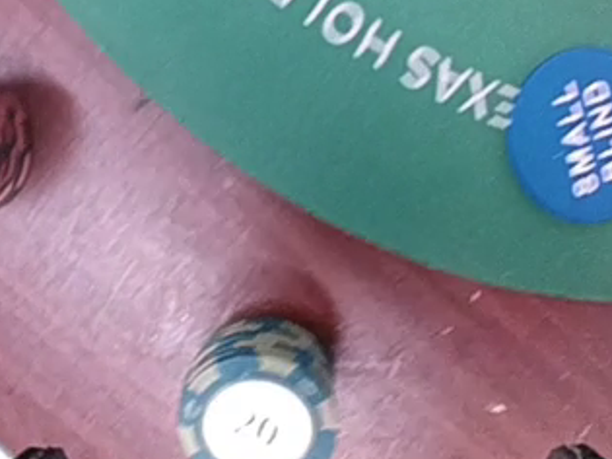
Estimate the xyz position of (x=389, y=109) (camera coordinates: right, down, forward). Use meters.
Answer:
(0.022, -0.032, 0.174)

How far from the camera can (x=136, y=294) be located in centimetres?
18.8

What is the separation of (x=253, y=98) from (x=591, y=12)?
9.9 cm

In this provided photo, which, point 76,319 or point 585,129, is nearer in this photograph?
point 585,129

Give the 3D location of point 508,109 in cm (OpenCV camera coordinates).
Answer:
(5.5, -3.2, 17.3)

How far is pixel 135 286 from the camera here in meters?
0.187

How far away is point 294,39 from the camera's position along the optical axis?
172 millimetres

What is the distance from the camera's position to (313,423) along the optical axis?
6.24 inches

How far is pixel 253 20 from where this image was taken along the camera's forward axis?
172mm

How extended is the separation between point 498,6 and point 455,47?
17 mm

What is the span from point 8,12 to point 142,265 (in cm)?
8.6

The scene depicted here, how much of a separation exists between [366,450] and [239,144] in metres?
0.098

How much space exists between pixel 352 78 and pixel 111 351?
0.348ft

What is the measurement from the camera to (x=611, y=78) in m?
0.167

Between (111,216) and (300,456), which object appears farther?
(111,216)

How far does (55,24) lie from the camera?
176 millimetres

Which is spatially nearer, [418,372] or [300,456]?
[300,456]

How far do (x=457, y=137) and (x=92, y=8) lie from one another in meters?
0.109

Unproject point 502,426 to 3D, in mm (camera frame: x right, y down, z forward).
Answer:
(59, 61, 190)

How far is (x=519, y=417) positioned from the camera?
7.45 inches

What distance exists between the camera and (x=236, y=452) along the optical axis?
6.32 inches
